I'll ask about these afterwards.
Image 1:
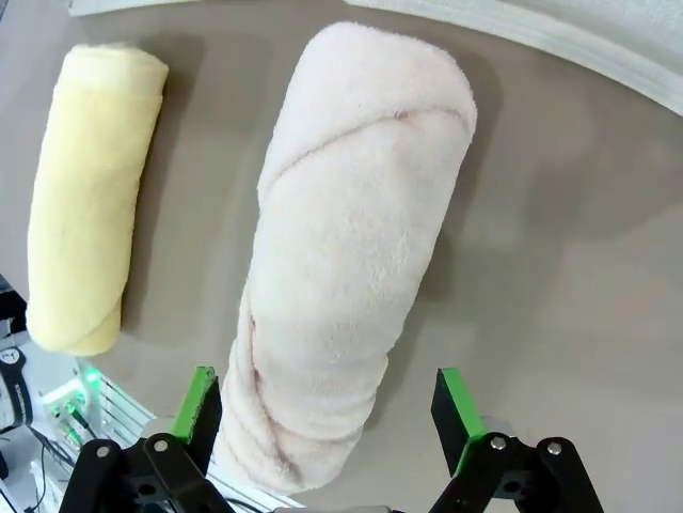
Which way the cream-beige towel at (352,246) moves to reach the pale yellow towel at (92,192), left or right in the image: left.
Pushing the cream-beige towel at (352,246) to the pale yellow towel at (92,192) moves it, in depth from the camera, farther
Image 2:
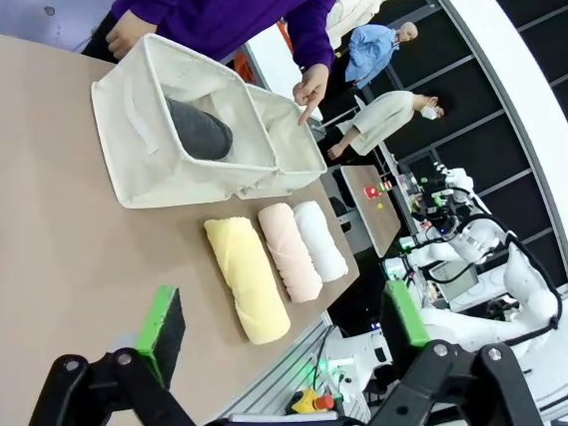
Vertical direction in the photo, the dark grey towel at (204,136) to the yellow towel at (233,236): down.
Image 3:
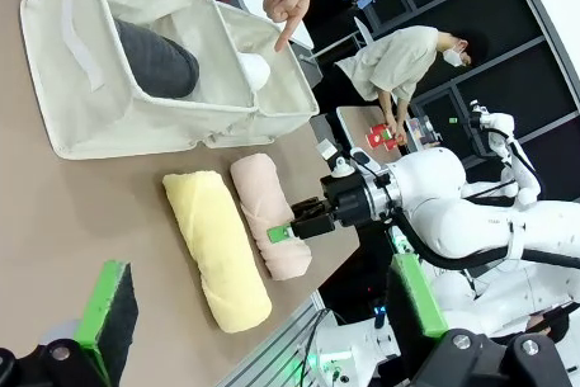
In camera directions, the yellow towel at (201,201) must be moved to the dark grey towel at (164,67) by 53 millimetres left, 175 millimetres up and 23 millimetres forward.
